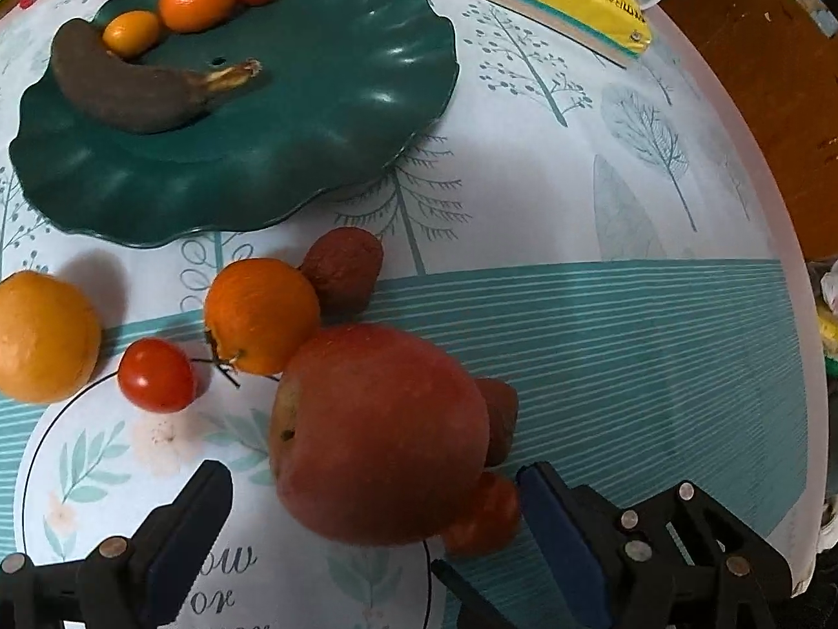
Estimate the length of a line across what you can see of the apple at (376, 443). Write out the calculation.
Actual size ≈ 5.9 cm
Endpoints: (357, 544), (399, 330)
Apparent size = sqrt((399 - 357)^2 + (544 - 330)^2) = 218 px
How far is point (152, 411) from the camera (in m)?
0.126
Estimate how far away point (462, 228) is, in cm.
16.7
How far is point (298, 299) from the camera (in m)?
0.121
